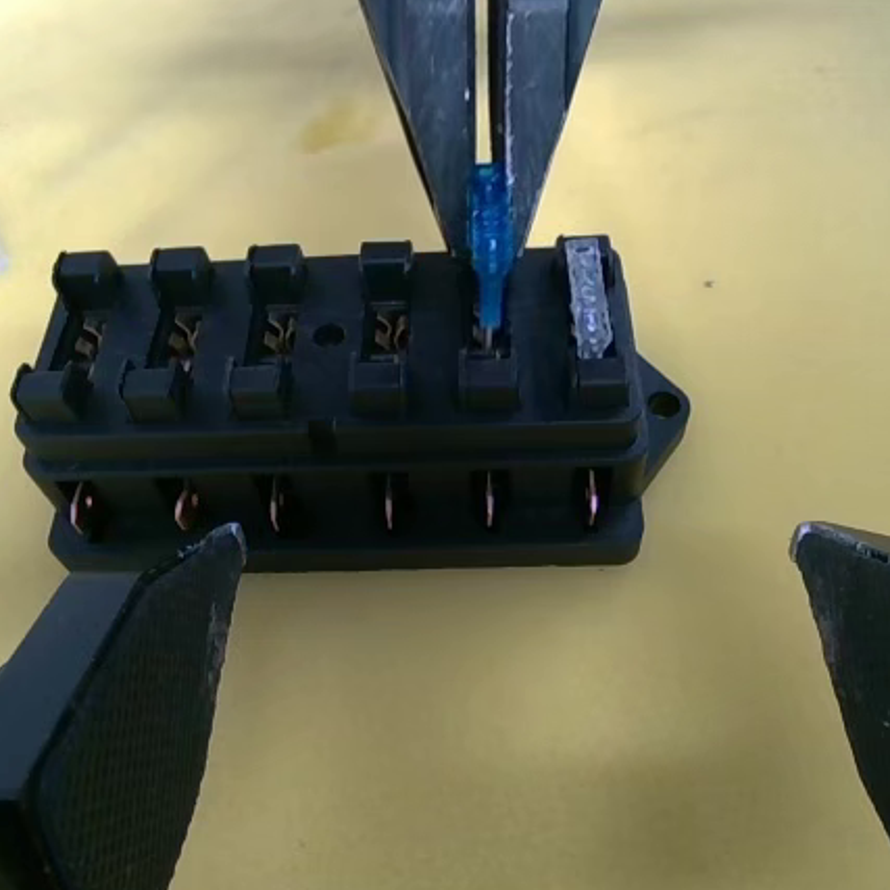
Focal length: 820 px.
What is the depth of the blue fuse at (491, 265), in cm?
10.2
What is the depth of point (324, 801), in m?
0.105
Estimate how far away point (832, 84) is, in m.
0.176
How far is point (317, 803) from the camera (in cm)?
10.4
